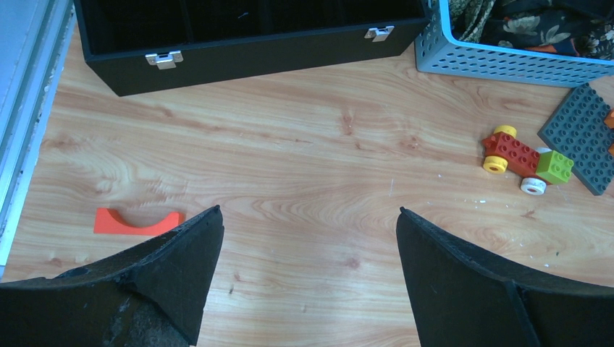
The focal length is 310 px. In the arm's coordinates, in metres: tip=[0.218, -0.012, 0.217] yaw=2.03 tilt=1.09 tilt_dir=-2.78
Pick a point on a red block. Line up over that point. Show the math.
Red block: pixel (504, 147)
Spot straight below the gripper: (272, 225)
Error right in the image ≈ 0.291 m
Error up in the image ≈ 0.103 m
Image right, in the arm's axes = (cos(yaw), sin(yaw)) = (cos(2.03), sin(2.03)) = (-0.443, 0.896)
Image up, in the arm's axes = (-sin(yaw), cos(yaw)) = (-0.896, -0.443)
Move = error right × image right + error up × image up = 0.291 × (-0.443, 0.896) + 0.103 × (-0.896, -0.443) = (-0.221, 0.215) m
Goal = tip + move = (0.218, -0.012) + (-0.221, 0.215) = (-0.003, 0.203) m
Distance to move = √((-0.221)² + 0.215²) = 0.308 m
Already lined up (within 0.02 m)? 0.308 ≥ 0.02, so no
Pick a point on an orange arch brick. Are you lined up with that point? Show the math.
Orange arch brick: pixel (109, 224)
Spot straight below the gripper: (272, 225)
Error right in the image ≈ -0.157 m
Error up in the image ≈ -0.005 m
Image right, in the arm's axes = (cos(yaw), sin(yaw)) = (cos(2.03), sin(2.03)) = (-0.443, 0.896)
Image up, in the arm's axes = (-sin(yaw), cos(yaw)) = (-0.896, -0.443)
Move = error right × image right + error up × image up = -0.157 × (-0.443, 0.896) + (-0.005) × (-0.896, -0.443) = (0.074, -0.138) m
Goal = tip + move = (0.218, -0.012) + (0.074, -0.138) = (0.292, -0.150) m
Distance to move = √(0.074² + (-0.138)²) = 0.157 m
Lined up (within 0.02 m)? 0.157 ≥ 0.02, so no
